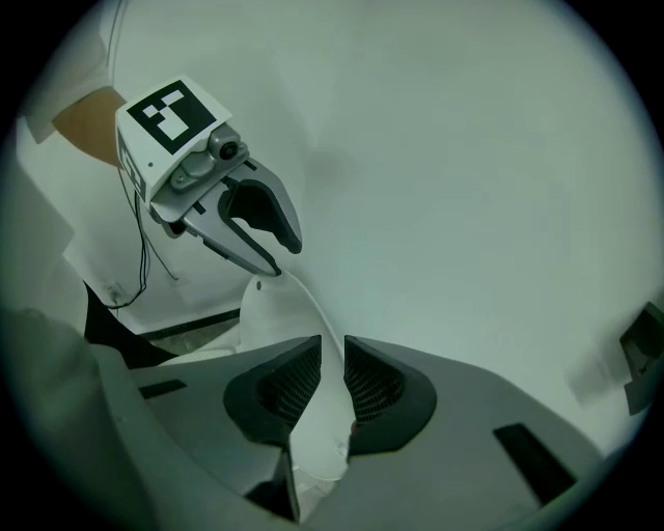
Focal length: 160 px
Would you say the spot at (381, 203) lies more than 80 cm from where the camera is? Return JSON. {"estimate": false}
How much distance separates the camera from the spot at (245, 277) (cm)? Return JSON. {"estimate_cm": 72.5}
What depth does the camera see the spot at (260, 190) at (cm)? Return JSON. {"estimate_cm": 14.7}
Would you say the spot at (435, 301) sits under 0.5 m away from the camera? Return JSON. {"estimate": true}
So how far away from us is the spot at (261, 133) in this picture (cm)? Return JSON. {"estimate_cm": 38.7}
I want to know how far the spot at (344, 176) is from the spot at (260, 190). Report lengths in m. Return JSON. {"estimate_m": 0.392}
